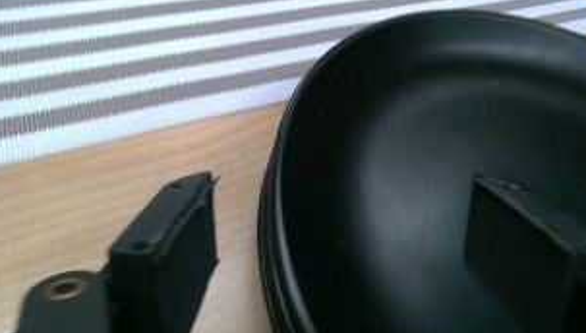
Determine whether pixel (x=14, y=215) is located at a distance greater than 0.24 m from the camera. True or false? False
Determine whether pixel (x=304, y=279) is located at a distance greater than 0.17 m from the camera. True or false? False
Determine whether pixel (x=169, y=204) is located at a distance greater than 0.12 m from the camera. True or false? False
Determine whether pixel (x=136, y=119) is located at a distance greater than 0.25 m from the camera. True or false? False
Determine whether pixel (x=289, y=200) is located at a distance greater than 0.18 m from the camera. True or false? False
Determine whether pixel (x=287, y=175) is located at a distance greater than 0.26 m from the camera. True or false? False
